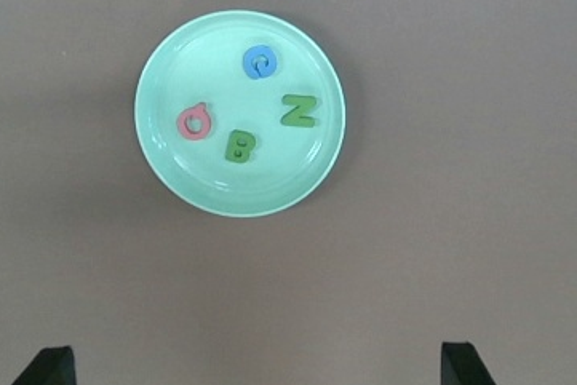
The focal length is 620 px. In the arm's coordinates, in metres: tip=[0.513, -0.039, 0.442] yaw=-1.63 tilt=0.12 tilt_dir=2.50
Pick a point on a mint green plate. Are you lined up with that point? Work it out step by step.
Mint green plate: pixel (240, 103)
Going straight down, the gripper lands at: (313, 93)
Offset right in the image ≈ -0.071 m
Offset up in the image ≈ -0.009 m
Image right, in the arm's axes = (cos(yaw), sin(yaw)) = (cos(-1.63), sin(-1.63)) = (-0.059, -0.998)
Image up, in the arm's axes = (-sin(yaw), cos(yaw)) = (0.998, -0.059)
Move = offset right * image right + offset up * image up = -0.071 * (-0.059, -0.998) + (-0.009) * (0.998, -0.059) = (-0.005, 0.071) m
Goal = tip + move = (0.513, -0.039) + (-0.005, 0.071) = (0.508, 0.032) m
Length of the move = sqrt((-0.005)^2 + 0.071^2) = 0.071 m
Lined up (within 0.02 m)? 0.071 >= 0.02, so no
